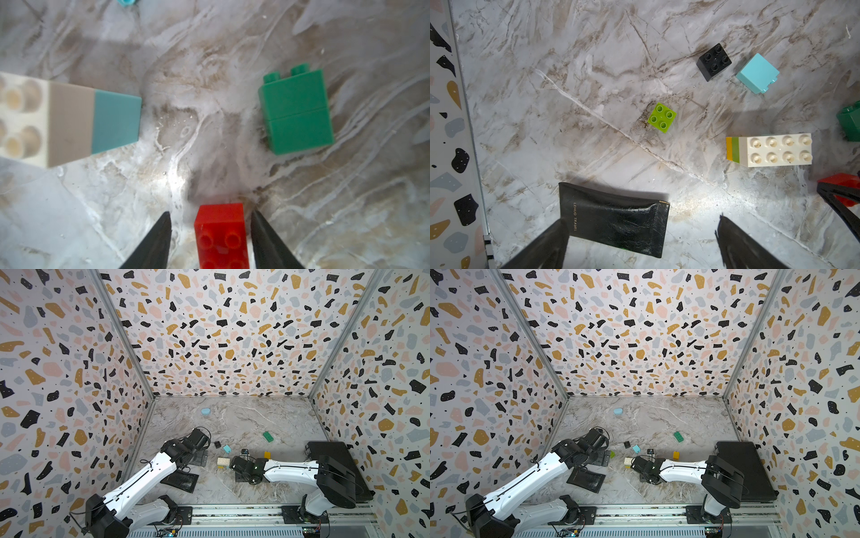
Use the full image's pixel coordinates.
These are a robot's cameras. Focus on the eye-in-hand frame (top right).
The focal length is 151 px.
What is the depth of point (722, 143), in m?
0.226
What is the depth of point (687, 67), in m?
0.229
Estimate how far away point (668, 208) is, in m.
0.223
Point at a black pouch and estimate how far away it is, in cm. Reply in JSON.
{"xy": [613, 223], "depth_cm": 23.2}
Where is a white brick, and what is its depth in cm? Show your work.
Position in the image: (777, 150)
Opposite edges: (774, 135), (776, 165)
Apparent span = √((776 − 774)² + (165 − 135)²) = 30 px
True span ≈ 3.1 cm
Distance = focal length × true span / apparent span = 151 × 3.1 / 30 = 15.6 cm
